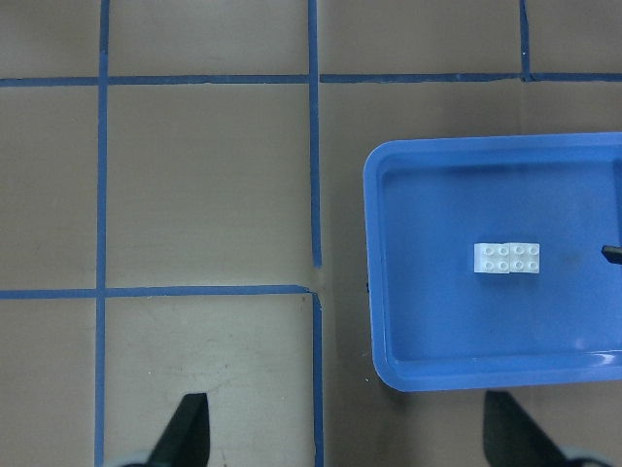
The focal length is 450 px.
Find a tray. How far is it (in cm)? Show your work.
Position in the image: (454, 328)
Edge pixels: (491, 137), (503, 385)
Apparent size = √((503 − 491)² + (385 − 137)²) = 248 px
Physical size ≈ 26.3 cm
Distance from the camera = focal length × physical size / apparent size = 450 × 26.3 / 248 = 47.7 cm
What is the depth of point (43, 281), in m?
0.50
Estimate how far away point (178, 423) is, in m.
0.12
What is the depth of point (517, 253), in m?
0.49
